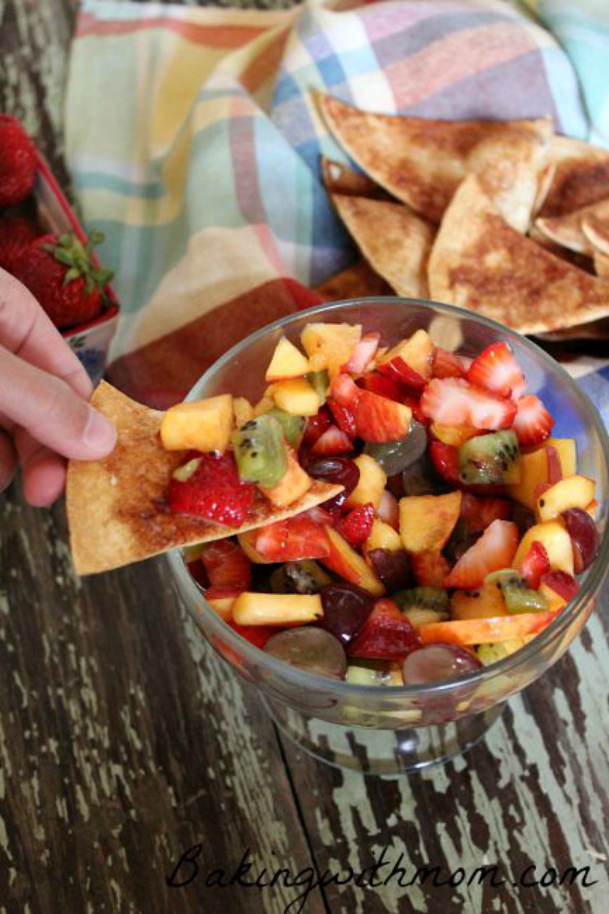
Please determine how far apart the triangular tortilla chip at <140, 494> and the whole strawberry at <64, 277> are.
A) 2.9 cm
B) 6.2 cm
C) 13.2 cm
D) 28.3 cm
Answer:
C
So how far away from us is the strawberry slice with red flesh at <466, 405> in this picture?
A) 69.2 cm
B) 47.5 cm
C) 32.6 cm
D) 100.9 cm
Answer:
B
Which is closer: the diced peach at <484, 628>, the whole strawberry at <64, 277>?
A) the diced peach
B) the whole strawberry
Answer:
A
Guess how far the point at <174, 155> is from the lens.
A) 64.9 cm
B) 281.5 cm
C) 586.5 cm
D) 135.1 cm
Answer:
A
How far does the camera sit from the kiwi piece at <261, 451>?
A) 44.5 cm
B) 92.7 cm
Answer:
A
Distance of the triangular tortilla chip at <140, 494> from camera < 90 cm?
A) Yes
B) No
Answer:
A
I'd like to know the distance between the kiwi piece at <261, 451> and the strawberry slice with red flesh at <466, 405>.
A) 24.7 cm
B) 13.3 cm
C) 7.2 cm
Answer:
C
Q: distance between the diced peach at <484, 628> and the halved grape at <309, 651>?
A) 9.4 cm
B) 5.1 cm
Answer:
B
